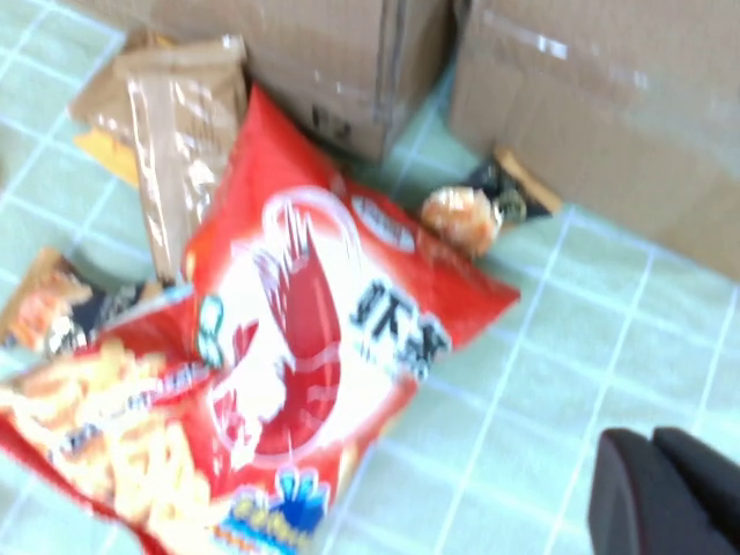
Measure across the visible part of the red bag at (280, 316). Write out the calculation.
Actual size: about 18.4 cm
Edges: (110, 517), (382, 197)
Size in pixels = sqrt((382 - 110)^2 + (517 - 197)^2) = 420 px
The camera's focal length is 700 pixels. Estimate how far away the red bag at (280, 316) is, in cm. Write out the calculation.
Distance = focal length * actual size / size in pixels = 700 * 18.4 / 420 = 30.7 cm
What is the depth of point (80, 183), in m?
0.401
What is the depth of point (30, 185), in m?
0.400
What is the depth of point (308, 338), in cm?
29.0
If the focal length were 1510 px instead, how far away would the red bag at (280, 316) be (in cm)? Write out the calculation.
Distance = focal length * actual size / size in pixels = 1510 * 18.4 / 420 = 66.2 cm
